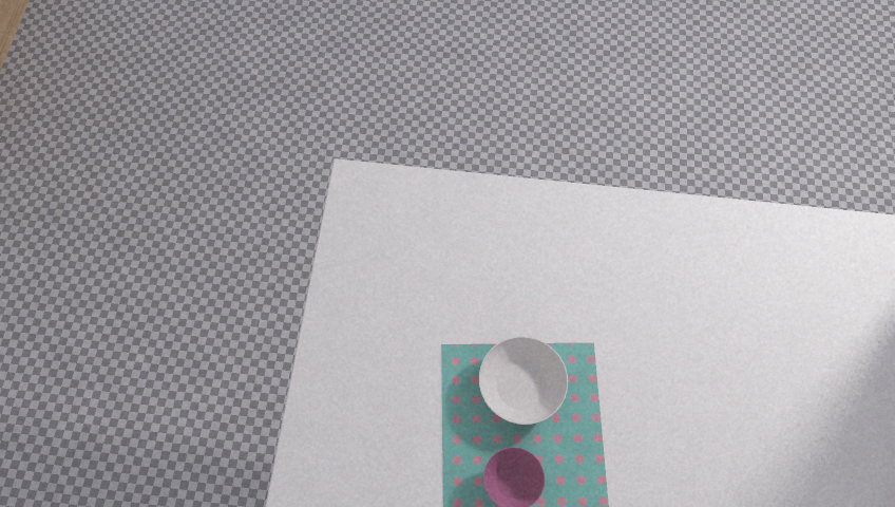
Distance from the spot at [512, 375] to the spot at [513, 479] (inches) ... 5.7
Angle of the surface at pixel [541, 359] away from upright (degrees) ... 50
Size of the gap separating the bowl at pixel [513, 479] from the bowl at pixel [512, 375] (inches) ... 1.2
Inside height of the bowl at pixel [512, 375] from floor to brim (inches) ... 1.2
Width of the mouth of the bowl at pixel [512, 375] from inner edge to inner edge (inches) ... 4.8
